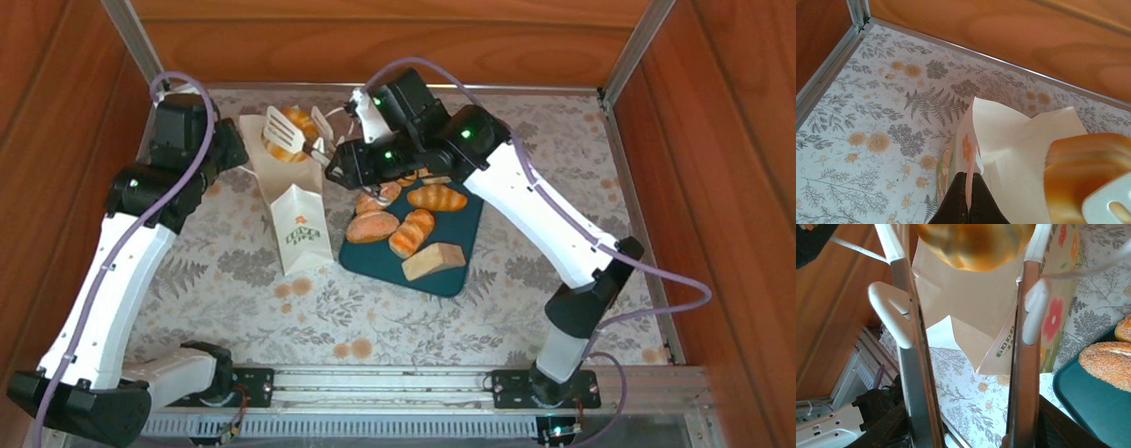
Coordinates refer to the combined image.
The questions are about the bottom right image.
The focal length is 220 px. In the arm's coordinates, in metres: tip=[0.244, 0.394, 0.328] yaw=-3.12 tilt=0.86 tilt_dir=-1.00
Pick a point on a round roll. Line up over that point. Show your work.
Round roll: pixel (971, 230)
Where the gripper would land: (973, 405)
Error right in the image ≈ 0.006 m
Error up in the image ≈ 0.082 m
Image right, in the arm's axes = (cos(yaw), sin(yaw)) = (cos(-3.12), sin(-3.12)) = (-1.000, -0.022)
Image up, in the arm's axes = (-sin(yaw), cos(yaw)) = (0.022, -1.000)
Move = error right × image right + error up × image up = 0.006 × (-1.000, -0.022) + 0.082 × (0.022, -1.000) = (-0.004, -0.082) m
Target = tip + move = (0.244, 0.394) + (-0.004, -0.082) = (0.240, 0.312) m
Length of the move = √((-0.004)² + (-0.082)²) = 0.082 m
Already lined up (within 0.02 m)? 0.082 ≥ 0.02, so no
